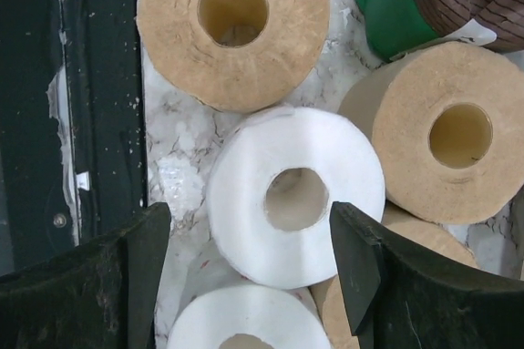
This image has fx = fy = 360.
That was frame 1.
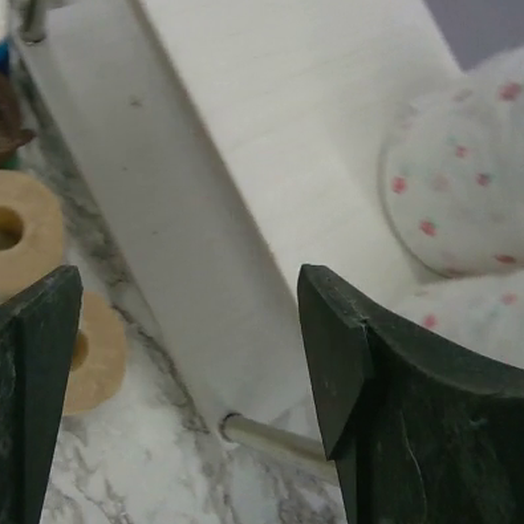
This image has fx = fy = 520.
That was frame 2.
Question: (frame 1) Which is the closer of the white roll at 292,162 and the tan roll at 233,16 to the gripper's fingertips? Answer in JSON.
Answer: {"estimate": "white roll"}

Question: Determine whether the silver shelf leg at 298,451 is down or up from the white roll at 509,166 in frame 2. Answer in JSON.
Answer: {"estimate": "down"}

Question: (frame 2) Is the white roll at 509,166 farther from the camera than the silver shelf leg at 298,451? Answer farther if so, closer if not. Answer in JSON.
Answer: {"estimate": "closer"}

